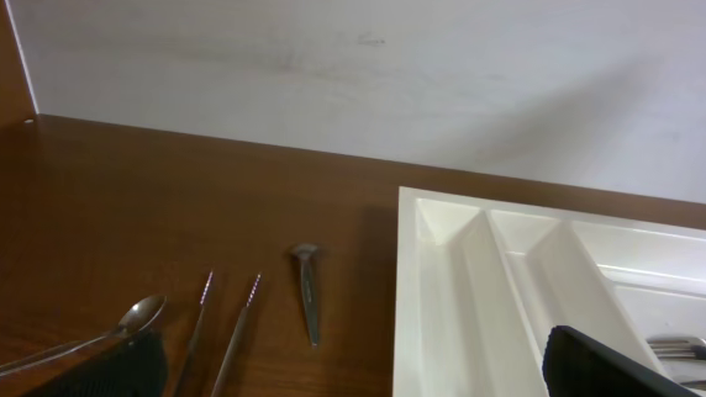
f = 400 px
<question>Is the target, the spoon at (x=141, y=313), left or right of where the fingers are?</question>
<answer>The answer is left.</answer>
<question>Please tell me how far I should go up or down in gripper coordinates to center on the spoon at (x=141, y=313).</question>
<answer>Go 13.5 cm down.</answer>
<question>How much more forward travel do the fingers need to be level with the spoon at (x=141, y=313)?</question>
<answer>16.7 cm more.</answer>
